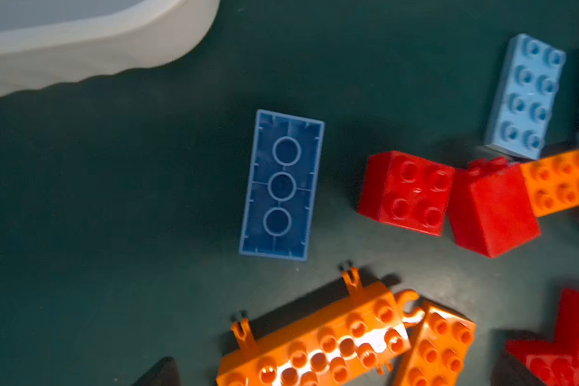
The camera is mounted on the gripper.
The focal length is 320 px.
**Determine whether the gripper is lined up with the small red four-stud plastic brick at (404, 198) to a tolerance of 0.02 meters.**
no

**Depth to the small red four-stud plastic brick at (404, 198), please. Use metres.**
0.145

